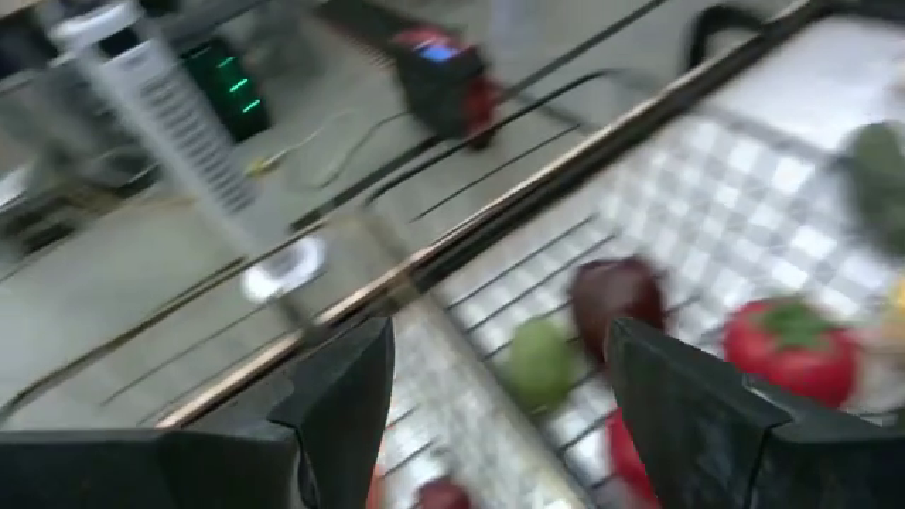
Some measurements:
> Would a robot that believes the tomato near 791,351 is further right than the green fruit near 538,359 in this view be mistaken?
No.
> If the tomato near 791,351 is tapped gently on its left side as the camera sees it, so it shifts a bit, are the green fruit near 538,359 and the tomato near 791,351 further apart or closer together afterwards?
Further apart.
